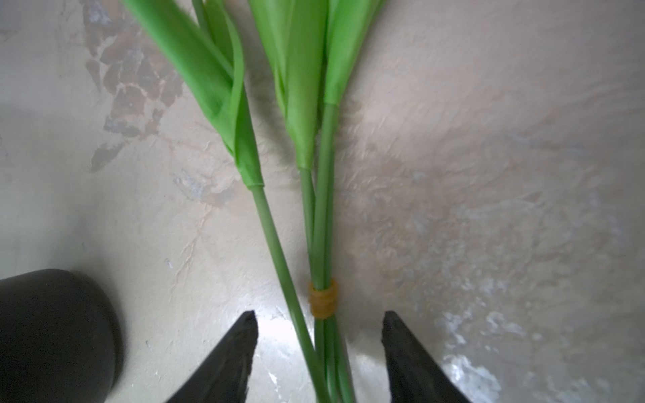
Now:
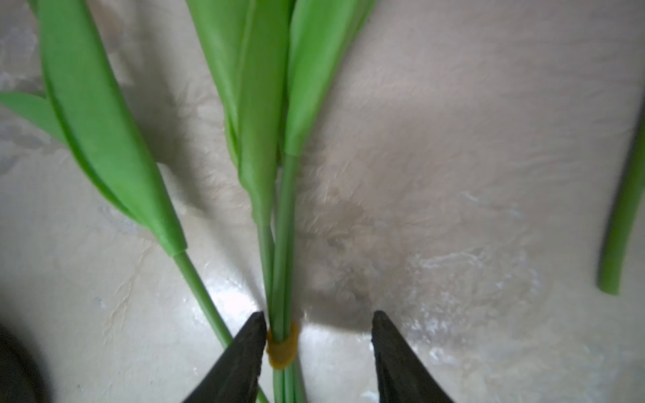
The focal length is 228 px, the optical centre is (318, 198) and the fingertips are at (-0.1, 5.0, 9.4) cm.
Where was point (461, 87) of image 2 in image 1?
[496, 30]
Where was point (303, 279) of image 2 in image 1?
[343, 236]
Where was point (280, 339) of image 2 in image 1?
[320, 288]
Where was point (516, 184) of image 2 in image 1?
[573, 119]
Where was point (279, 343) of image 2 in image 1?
[320, 290]
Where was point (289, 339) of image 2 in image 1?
[329, 289]
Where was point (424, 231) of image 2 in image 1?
[468, 180]
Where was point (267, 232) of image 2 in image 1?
[310, 184]
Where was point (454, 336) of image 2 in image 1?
[516, 298]
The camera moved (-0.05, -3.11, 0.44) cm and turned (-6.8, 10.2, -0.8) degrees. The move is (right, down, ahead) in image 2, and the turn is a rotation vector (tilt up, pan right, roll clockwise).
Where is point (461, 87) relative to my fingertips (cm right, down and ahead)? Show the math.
In image 1: (496, 30)
Lens distortion: small
Without the rotation = (496, 30) rotated by (6.8, -10.2, 0.8) degrees = (453, 10)
Parallax in y = 10 − 87 = -77 px
Pixels from centre = 10 − 198 = -188 px
Depth = (focal length × move down − pixels from centre × move ahead) ÷ parallax = (228 × (-3.11) − (-188) × 0.44) ÷ (-77) = (-709.08 − (-82.72)) ÷ (-77) = -626.36 ÷ (-77) = 8.1 cm
Right of the camera ≈ 5.1 cm
Down from the camera ≈ -3.7 cm
From the fingertips = (right, down, depth) − fingertips = (5.1, -3.7, 8.1) − (-0.1, 5.0, 9.4) = (5.2, -8.7, -1.3) cm
Between the fingers? no
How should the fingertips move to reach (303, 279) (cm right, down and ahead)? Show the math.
In image 1: (343, 236)
Lens distortion: small
Without the rotation = (343, 236) rotated by (6.8, -10.2, 0.8) degrees = (302, 209)
Parallax in y = 209 − 279 = -70 px
Pixels from centre = 209 − 198 = 11 px
Depth = (focal length × move down − pixels from centre × move ahead) ÷ parallax = (228 × (-3.11) − 11 × 0.44) ÷ (-70) = (-709.08 − 4.84) ÷ (-70) = -713.92 ÷ (-70) = 10.2 cm
Right of the camera ≈ -0.7 cm
Down from the camera ≈ 3.4 cm
From the fingertips = (right, down, depth) − fingertips = (-0.7, 3.4, 10.2) − (-0.1, 5.0, 9.4) = (-0.6, -1.6, 0.8) cm
Between the fingers? maybe
